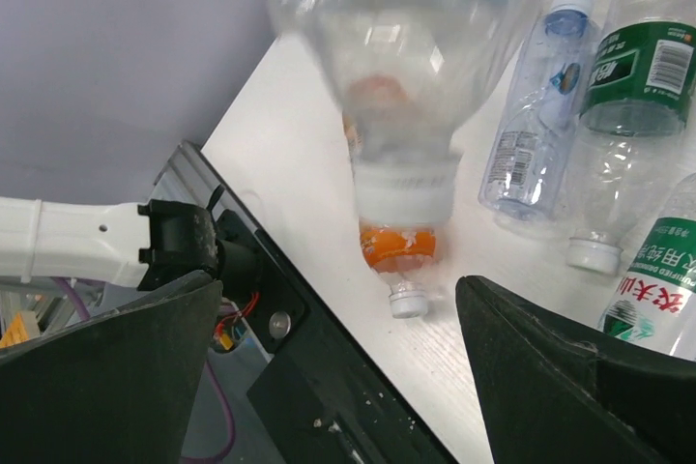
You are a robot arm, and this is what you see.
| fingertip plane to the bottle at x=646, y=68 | 16.6 cm |
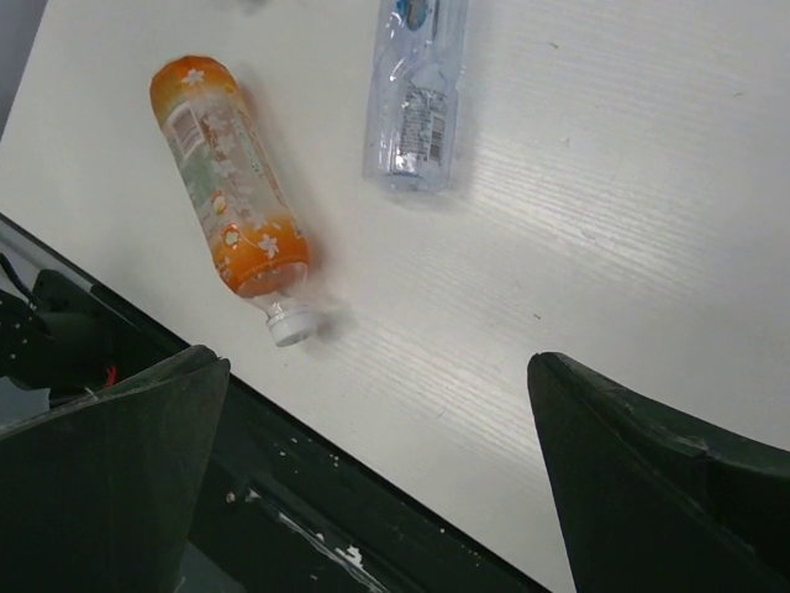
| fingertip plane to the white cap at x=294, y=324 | 12.6 cm |
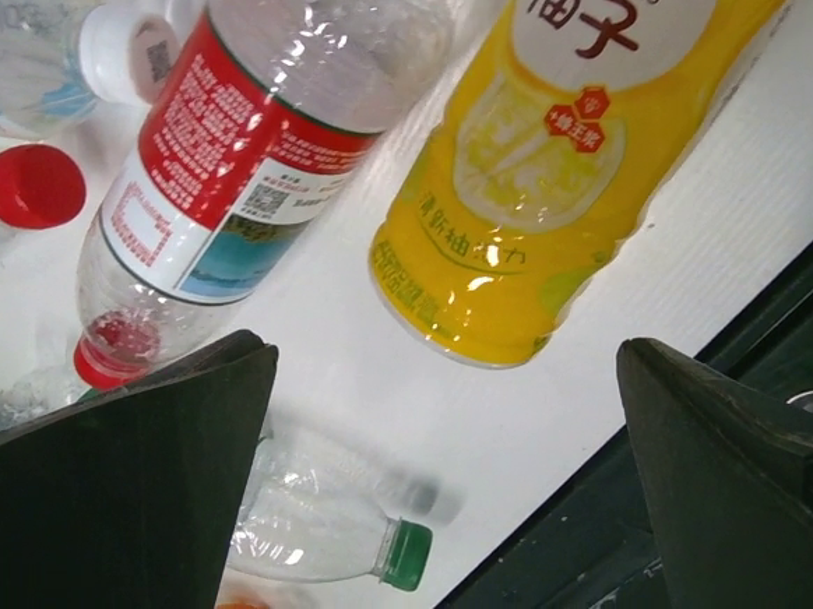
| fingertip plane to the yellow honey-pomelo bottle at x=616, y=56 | 4.3 cm |
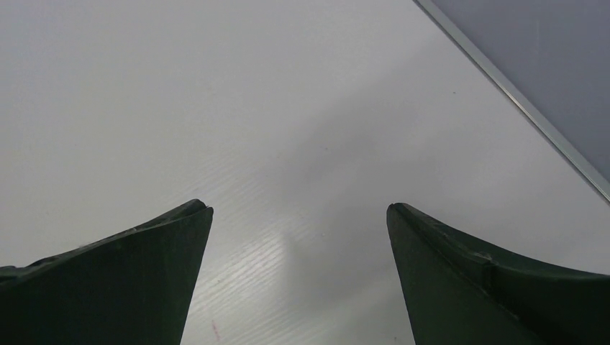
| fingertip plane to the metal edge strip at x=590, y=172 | 7.2 cm |
